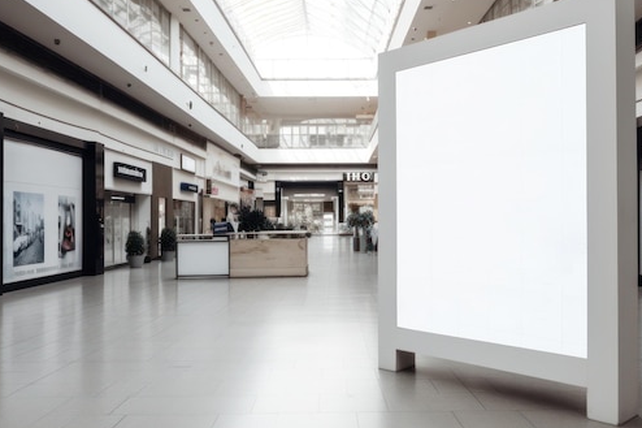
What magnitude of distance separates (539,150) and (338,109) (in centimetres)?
3838

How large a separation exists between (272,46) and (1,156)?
1412 inches

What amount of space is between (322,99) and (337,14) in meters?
6.04

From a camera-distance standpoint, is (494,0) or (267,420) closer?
(267,420)

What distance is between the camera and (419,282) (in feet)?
14.4

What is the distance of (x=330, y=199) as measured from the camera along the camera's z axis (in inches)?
1895

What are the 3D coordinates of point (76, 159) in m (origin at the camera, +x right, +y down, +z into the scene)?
(-6.45, -1.44, 13.39)

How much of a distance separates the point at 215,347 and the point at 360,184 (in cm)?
3812

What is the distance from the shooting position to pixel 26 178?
11.3m

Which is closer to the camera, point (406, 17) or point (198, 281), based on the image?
point (198, 281)

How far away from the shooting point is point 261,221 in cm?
1372

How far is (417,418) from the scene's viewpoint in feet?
11.2

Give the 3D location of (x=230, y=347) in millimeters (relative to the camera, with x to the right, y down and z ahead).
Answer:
(-998, 1484, 5571)

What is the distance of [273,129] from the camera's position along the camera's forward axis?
1680 inches

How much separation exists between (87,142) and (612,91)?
13387 mm

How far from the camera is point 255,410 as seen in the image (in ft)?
11.9

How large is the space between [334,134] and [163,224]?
23249 millimetres

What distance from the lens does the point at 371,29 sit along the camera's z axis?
32551 millimetres

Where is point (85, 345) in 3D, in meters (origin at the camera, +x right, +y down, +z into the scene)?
(-2.68, 1.50, 5.79)

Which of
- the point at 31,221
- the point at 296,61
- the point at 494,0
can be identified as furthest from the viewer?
the point at 296,61

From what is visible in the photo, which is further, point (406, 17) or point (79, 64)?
point (406, 17)

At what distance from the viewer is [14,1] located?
8992mm

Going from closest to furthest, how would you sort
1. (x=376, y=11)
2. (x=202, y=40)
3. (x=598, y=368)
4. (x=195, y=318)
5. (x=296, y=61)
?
(x=598, y=368)
(x=195, y=318)
(x=202, y=40)
(x=376, y=11)
(x=296, y=61)
